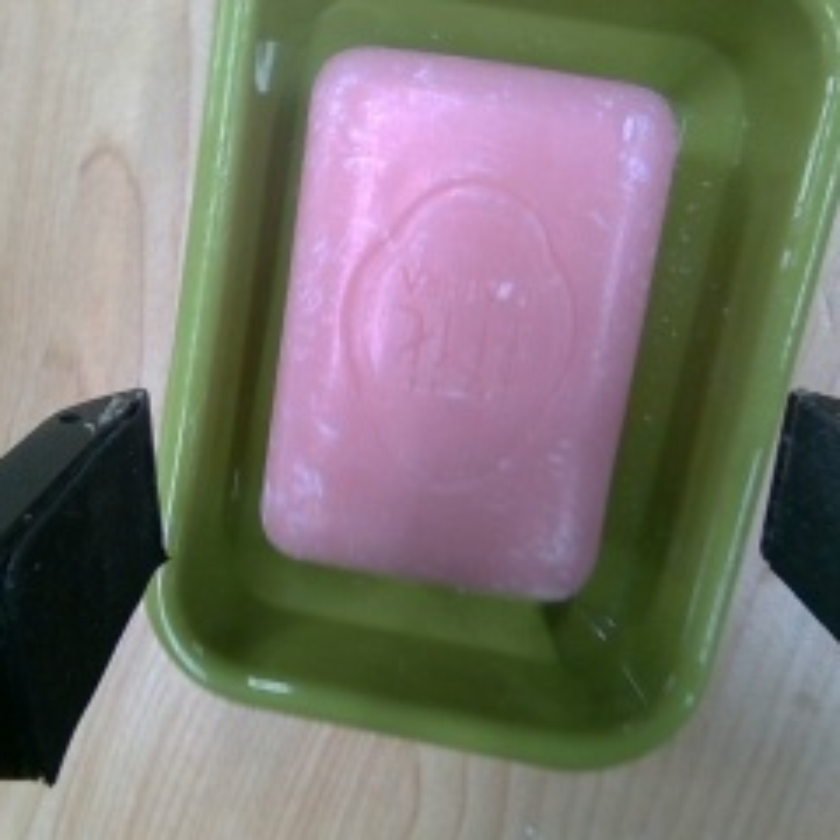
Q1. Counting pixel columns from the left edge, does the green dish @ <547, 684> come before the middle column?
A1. no

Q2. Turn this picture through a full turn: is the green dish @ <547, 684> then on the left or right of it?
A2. right

